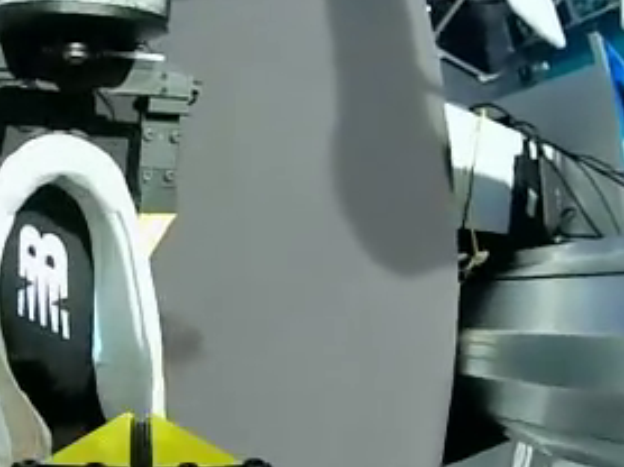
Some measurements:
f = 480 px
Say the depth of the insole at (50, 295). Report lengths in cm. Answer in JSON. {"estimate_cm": 20.7}
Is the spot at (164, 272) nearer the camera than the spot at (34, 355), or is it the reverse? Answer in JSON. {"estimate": "spot at (34, 355)"}
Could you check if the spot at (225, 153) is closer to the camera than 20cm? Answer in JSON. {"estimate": false}
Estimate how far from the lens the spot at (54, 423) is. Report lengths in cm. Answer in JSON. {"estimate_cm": 20.8}
